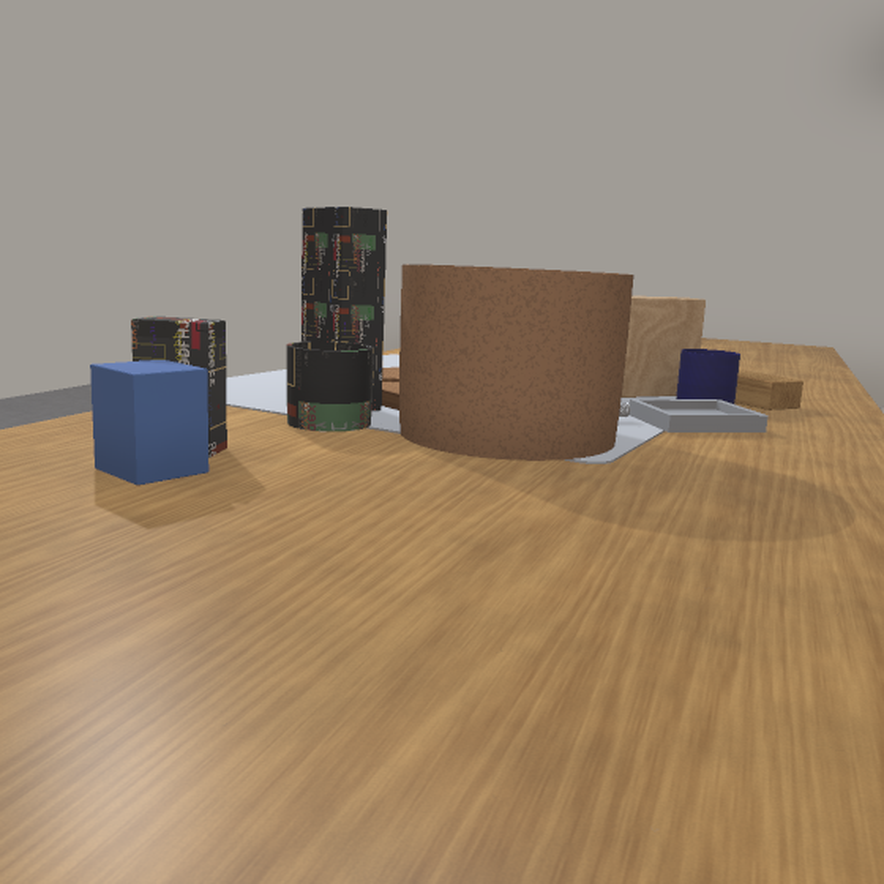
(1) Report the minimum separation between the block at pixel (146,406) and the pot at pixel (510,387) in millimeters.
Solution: 149 millimeters
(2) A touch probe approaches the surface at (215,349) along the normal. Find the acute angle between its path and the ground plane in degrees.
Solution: 0°
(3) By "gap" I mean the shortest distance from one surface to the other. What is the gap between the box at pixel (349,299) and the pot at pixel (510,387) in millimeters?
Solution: 44 millimeters
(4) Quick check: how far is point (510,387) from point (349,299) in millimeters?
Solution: 190 millimeters
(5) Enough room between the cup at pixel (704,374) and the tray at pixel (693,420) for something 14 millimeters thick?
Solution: yep
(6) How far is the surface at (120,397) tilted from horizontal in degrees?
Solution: 90°
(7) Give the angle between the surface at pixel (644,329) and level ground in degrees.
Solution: 90°
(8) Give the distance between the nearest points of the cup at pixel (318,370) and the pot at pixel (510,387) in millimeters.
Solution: 21 millimeters
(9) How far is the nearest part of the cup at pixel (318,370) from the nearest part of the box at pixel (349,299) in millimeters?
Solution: 6 millimeters
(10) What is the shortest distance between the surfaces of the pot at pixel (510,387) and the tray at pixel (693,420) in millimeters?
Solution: 56 millimeters
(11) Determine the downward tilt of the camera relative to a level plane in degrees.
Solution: 12°
